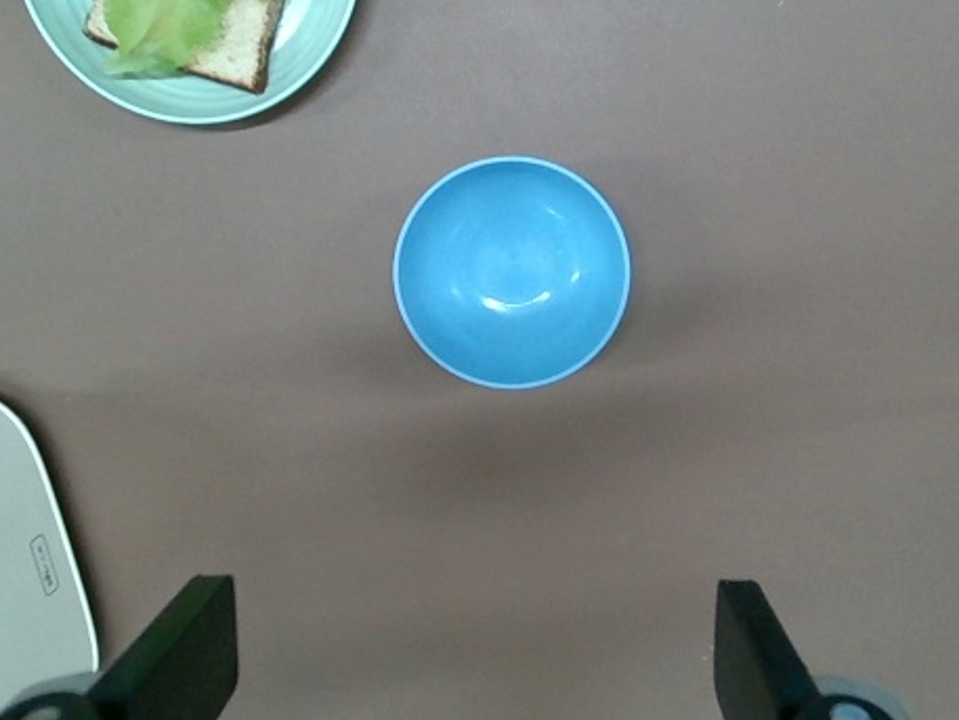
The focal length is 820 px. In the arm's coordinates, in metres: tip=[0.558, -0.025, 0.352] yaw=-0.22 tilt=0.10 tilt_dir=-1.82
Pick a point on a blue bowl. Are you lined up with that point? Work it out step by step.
Blue bowl: pixel (513, 265)
Spot straight below the gripper: (516, 286)
Error right in the image ~ -0.002 m
Error up in the image ~ 0.013 m
Image right, in the arm's axes = (cos(yaw), sin(yaw)) = (cos(-0.22), sin(-0.22)) = (0.976, -0.218)
Image up, in the arm's axes = (-sin(yaw), cos(yaw)) = (0.218, 0.976)
Move = error right * image right + error up * image up = -0.002 * (0.976, -0.218) + 0.013 * (0.218, 0.976) = (0.001, 0.013) m
New position = tip + move = (0.558, -0.025) + (0.001, 0.013) = (0.559, -0.012) m
Length of the move = sqrt(0.001**2 + 0.013**2) = 0.013 m
Lined up (within 0.02 m)? 0.013 < 0.02, so yes
